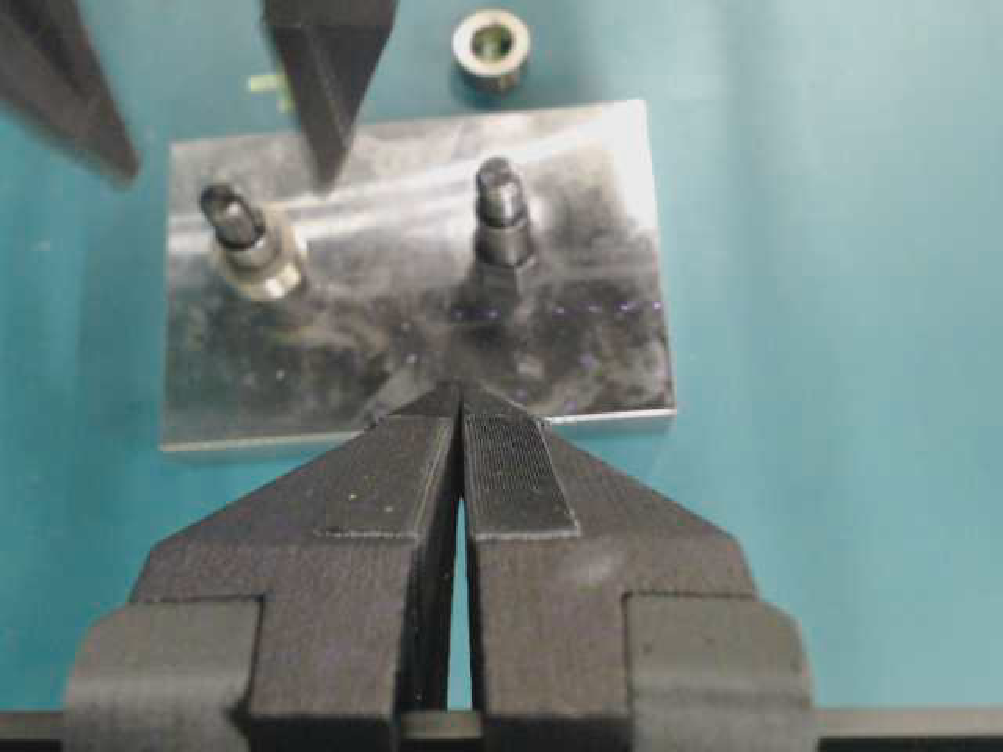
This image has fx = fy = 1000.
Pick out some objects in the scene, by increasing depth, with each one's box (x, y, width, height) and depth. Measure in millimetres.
1. metal peg: [476, 157, 57, 112], 264 mm
2. metal ring: [213, 210, 93, 92], 280 mm
3. silver metal block: [161, 102, 514, 351], 295 mm
4. metal ring: [453, 9, 78, 85], 337 mm

